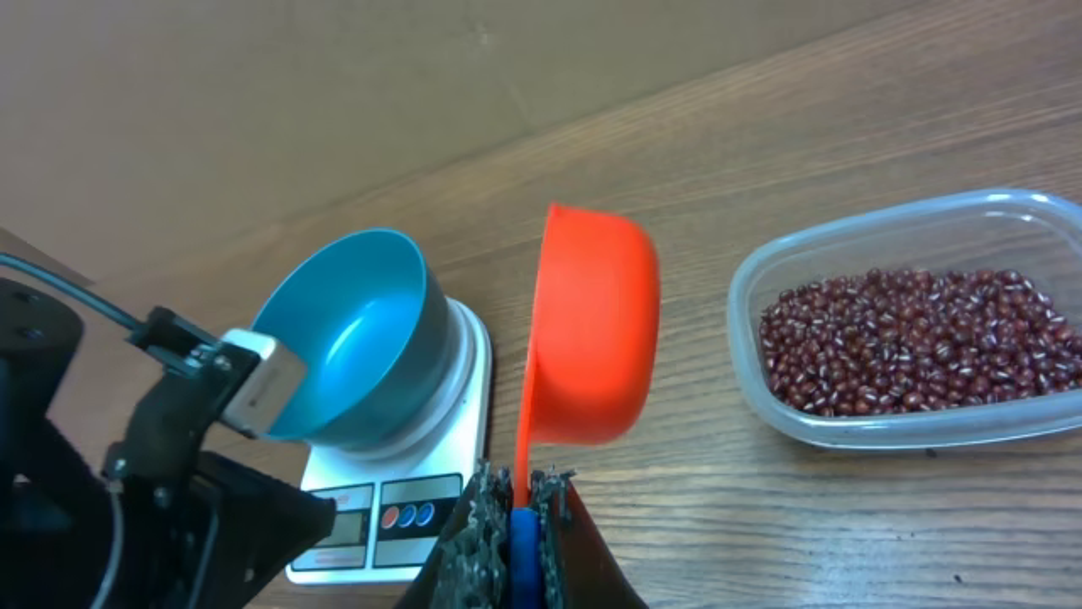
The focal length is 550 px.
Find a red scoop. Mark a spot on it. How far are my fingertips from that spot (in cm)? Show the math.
Where the fingertips would meet: at (535, 503), depth ≈ 9.5 cm
Red scoop: at (592, 322), depth ≈ 10.7 cm
Ahead = object depth - fingertip depth = 10.7 - 9.5 = 1.2 cm
Right of the fingertips ≈ 1.1 cm
Down from the fingertips ≈ -3.1 cm
Total distance = sqrt(ahead^2 + right^2 + down^2) = sqrt(1.2^2 + 1.1^2 + (-3.1)^2) = 3.5 cm
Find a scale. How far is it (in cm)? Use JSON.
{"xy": [415, 491], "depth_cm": 37.2}
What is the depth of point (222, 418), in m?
0.230
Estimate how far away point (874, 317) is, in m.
0.282
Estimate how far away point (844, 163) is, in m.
0.401
